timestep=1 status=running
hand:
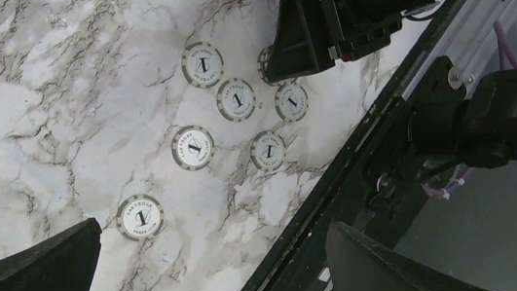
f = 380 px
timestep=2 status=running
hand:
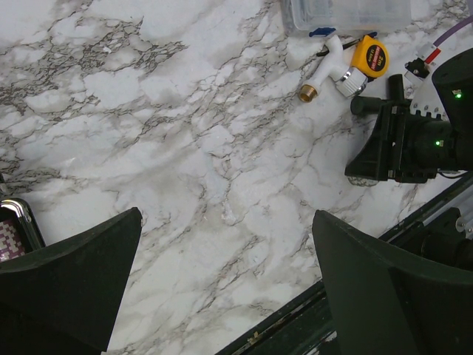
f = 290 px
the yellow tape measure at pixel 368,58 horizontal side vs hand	right
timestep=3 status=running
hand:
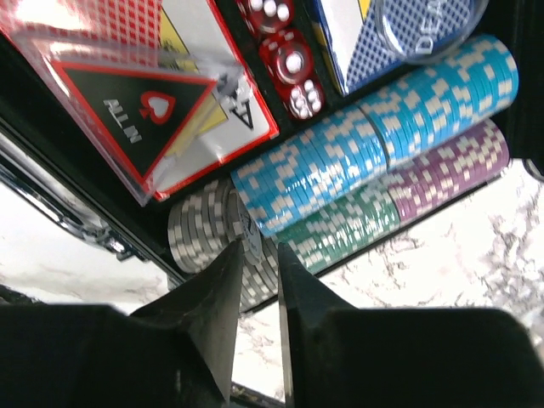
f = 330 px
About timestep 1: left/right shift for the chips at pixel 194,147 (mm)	left by 24
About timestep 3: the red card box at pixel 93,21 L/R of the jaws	left
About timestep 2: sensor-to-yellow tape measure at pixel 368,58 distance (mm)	433
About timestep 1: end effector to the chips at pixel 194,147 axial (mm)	162
